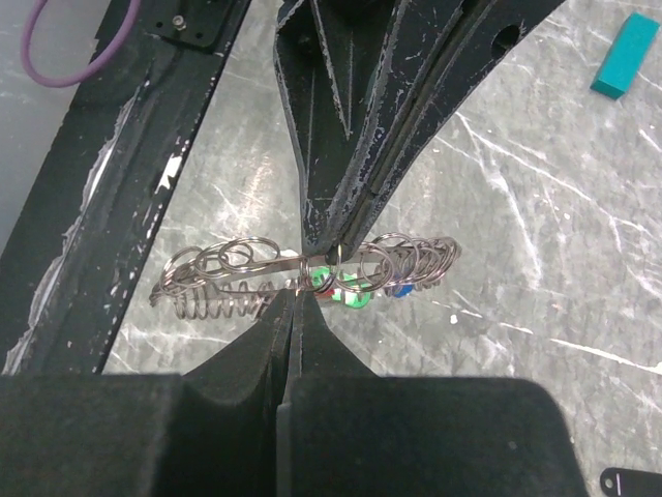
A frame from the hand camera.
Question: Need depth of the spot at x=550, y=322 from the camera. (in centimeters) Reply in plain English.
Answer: The spot at x=550, y=322 appears at a camera distance of 35.9 centimeters.

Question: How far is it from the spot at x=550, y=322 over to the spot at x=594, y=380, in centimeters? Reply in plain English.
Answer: The vector from the spot at x=550, y=322 to the spot at x=594, y=380 has a length of 5.2 centimeters.

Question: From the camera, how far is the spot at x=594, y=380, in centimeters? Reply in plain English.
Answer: The spot at x=594, y=380 has a depth from the camera of 35.0 centimeters.

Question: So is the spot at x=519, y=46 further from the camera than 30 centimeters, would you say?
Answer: yes

